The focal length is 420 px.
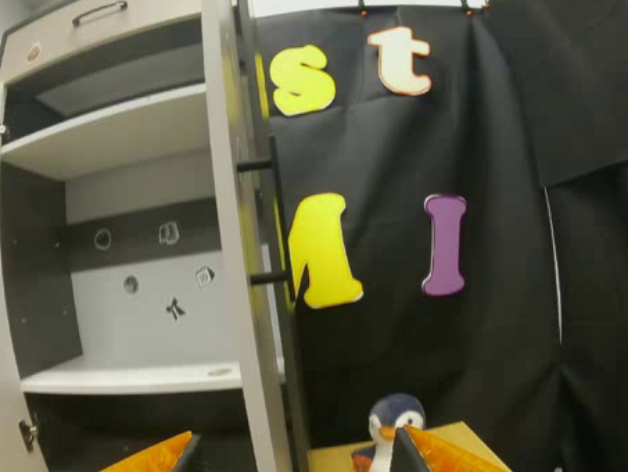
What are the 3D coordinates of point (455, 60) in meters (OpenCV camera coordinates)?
(0.434, -0.622, 1.106)

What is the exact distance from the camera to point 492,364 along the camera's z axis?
1.010 meters

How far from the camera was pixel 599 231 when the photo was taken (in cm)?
86.3

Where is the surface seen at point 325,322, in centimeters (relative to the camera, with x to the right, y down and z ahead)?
(2.8, 23.4, 99.3)

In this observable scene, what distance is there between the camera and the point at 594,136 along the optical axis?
82.4cm

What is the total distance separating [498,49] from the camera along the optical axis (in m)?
1.097

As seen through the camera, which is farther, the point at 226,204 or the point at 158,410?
the point at 158,410

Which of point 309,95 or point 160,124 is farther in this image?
point 309,95

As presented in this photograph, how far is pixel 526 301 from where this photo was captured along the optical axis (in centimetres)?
102.8

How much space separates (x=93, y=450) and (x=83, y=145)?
0.657 metres

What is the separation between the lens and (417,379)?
3.268ft

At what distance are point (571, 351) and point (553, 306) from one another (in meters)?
0.160

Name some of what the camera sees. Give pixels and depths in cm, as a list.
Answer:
- toy penguin (377, 456): 57.8 cm

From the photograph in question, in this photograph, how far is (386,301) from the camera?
101.1cm

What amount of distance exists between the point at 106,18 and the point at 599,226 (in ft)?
3.928

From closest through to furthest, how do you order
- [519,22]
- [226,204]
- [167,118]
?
[226,204], [167,118], [519,22]

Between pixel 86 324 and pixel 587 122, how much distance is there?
1302 millimetres

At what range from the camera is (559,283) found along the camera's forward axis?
102.8 centimetres
